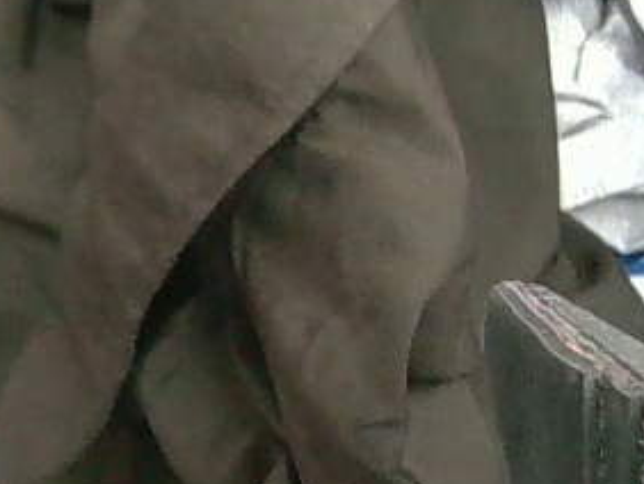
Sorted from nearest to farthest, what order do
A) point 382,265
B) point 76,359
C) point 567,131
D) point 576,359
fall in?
point 576,359 → point 382,265 → point 76,359 → point 567,131

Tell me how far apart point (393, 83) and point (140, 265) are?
0.222 ft

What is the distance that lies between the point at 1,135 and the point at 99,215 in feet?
0.599

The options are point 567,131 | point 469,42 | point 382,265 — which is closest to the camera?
point 382,265

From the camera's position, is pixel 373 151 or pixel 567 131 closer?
pixel 373 151

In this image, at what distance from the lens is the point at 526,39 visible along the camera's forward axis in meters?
0.358

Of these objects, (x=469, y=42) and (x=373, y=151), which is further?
(x=469, y=42)

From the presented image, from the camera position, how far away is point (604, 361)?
0.341ft

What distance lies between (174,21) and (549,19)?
0.296 metres

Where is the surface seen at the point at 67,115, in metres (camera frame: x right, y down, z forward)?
(-0.108, -0.054, 0.373)

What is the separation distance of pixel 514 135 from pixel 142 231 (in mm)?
198

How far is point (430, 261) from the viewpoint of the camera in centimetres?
18.1

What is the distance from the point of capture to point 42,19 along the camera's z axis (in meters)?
0.394

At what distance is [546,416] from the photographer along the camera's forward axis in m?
0.115

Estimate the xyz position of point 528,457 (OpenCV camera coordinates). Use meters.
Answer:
(0.027, 0.028, 0.122)

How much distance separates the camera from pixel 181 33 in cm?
17.8

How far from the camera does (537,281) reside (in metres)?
0.341

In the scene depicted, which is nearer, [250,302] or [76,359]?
[250,302]

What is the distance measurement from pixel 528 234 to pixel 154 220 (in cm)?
19.1

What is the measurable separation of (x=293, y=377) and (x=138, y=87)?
6.8 centimetres

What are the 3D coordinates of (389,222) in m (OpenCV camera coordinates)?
(0.013, -0.004, 0.182)

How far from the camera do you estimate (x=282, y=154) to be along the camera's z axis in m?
0.185

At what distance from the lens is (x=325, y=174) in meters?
0.184
